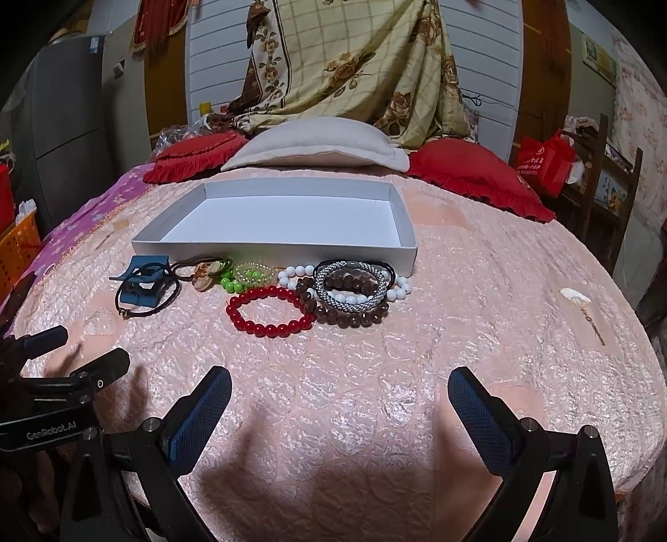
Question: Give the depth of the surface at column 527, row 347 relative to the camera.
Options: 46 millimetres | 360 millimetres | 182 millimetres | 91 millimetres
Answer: 182 millimetres

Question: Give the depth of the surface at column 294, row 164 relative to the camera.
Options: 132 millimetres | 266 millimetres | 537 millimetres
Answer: 537 millimetres

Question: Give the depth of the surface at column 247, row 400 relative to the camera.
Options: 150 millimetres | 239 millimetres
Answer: 150 millimetres

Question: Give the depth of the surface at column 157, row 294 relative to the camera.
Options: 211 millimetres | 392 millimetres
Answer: 211 millimetres

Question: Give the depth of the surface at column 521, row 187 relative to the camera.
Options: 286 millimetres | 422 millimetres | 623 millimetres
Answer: 422 millimetres

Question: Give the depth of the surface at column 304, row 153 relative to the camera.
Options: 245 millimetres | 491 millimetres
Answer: 491 millimetres

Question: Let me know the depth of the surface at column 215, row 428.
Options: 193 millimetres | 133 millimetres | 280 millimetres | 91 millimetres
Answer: 133 millimetres

